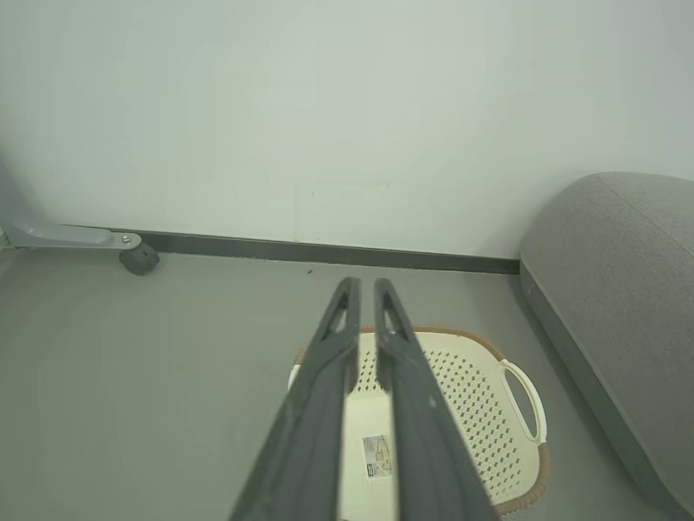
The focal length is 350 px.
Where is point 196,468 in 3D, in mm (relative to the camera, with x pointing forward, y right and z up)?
(454, -199, -275)

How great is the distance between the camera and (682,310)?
42.4 cm

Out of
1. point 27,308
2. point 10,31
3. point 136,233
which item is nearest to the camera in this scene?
point 10,31

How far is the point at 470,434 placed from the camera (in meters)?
0.510

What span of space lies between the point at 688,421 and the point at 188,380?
69.0 centimetres

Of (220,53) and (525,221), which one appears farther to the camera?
(525,221)

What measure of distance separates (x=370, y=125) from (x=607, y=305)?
0.483 m

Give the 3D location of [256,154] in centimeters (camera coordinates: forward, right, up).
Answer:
(62.5, -15.5, 18.4)

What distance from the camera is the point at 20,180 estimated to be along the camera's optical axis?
0.619 metres

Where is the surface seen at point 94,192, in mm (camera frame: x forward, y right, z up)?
(646, -455, 122)

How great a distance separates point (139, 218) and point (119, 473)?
0.446 m

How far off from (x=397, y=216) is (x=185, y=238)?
0.433 meters

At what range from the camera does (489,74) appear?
1.847 feet

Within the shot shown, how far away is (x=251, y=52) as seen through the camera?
1.722ft

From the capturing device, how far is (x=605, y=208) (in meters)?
0.566

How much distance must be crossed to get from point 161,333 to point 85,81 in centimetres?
40.3

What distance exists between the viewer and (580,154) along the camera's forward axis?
662 mm

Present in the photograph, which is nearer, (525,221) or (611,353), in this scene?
(611,353)

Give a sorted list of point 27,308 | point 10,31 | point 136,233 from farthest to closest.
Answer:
point 136,233 → point 27,308 → point 10,31

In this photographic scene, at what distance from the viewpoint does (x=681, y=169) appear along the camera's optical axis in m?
0.694

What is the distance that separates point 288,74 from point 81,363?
54.4 centimetres

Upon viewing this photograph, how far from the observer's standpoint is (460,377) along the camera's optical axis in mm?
540
